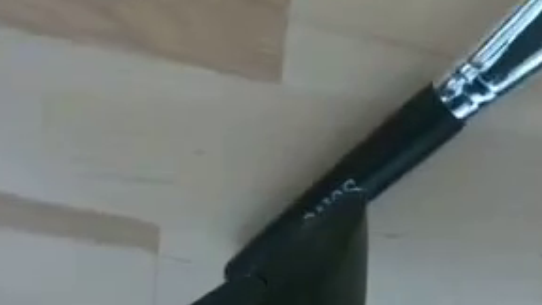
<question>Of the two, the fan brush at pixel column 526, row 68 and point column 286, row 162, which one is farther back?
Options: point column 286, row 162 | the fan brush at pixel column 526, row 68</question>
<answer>point column 286, row 162</answer>
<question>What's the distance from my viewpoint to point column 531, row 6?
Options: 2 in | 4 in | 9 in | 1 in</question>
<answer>4 in</answer>
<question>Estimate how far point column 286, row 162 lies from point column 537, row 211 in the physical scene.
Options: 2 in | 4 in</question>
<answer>2 in</answer>
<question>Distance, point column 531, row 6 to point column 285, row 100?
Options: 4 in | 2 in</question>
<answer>2 in</answer>
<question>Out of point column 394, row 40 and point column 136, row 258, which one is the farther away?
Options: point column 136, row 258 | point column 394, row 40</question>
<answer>point column 136, row 258</answer>
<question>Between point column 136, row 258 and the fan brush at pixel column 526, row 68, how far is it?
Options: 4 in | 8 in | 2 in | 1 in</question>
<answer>4 in</answer>
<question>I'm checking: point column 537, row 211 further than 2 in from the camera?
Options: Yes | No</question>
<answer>Yes</answer>
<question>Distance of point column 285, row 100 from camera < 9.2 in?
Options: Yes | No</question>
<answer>Yes</answer>
